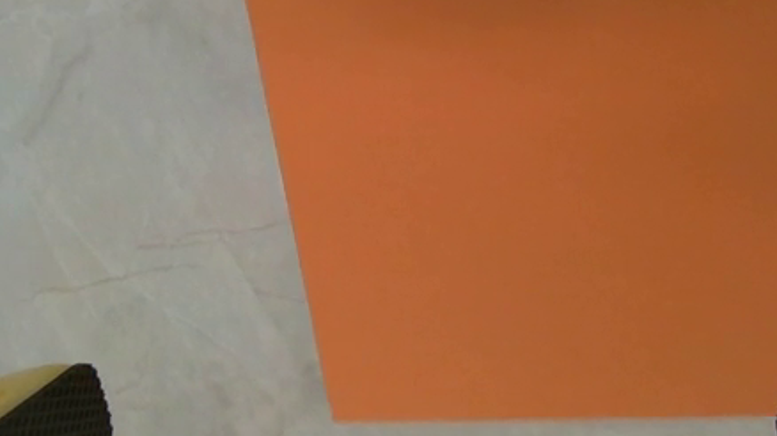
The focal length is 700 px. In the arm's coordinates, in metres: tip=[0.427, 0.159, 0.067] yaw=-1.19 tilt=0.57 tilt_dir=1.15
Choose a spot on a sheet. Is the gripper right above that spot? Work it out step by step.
Sheet: pixel (616, 64)
Spot straight below the gripper: (548, 291)
Offset right in the picture: about 0.014 m
Offset up in the picture: about 0.045 m
Picture right, in the arm's axes = (cos(yaw), sin(yaw)) = (cos(-1.19), sin(-1.19)) = (0.372, -0.928)
Picture up, in the arm's axes = (-sin(yaw), cos(yaw)) = (0.928, 0.372)
Move = offset right * picture right + offset up * picture up = 0.014 * (0.372, -0.928) + 0.045 * (0.928, 0.372) = (0.047, 0.004) m
New position = tip + move = (0.427, 0.159) + (0.047, 0.004) = (0.474, 0.163) m
Distance to move = sqrt(0.047^2 + 0.004^2) = 0.047 m
Lined up (within 0.02 m)? 0.047 >= 0.02, so no
